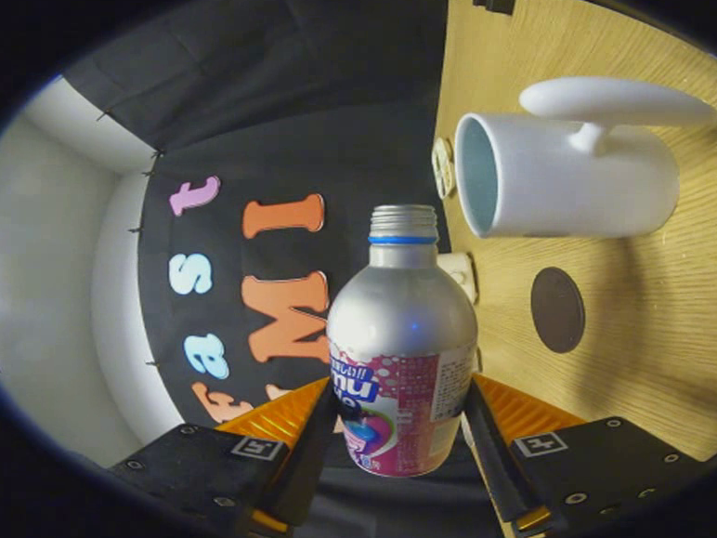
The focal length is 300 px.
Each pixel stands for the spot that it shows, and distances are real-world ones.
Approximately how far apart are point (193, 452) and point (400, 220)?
11.5 cm

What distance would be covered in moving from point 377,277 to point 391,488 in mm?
1010

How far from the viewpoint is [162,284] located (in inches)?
33.93

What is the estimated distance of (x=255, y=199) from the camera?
30.77 inches

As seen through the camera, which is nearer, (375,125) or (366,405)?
(366,405)

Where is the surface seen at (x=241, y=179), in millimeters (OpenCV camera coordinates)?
(-336, -289, 789)

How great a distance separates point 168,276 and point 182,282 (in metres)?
0.071

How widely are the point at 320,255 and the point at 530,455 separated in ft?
2.364

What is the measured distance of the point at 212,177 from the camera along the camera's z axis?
80.7 centimetres

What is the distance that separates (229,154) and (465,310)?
907 millimetres

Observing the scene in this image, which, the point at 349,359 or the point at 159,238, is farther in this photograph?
the point at 159,238

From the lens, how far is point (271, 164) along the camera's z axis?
2.528 ft

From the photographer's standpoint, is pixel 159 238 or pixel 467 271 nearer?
pixel 467 271

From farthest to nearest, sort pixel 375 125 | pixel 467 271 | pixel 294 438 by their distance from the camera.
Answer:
pixel 375 125 > pixel 467 271 > pixel 294 438

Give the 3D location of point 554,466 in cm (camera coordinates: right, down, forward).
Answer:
(4.8, 5.9, 4.9)

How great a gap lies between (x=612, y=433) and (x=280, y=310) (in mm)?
786

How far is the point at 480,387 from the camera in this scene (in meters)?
0.117

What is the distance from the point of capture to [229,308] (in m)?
0.812

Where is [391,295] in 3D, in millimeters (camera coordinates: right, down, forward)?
(11, 10, 105)

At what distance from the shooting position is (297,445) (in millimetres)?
84

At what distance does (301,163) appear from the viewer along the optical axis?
756 mm

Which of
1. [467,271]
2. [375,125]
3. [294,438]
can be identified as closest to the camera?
[294,438]

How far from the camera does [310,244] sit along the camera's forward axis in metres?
0.760
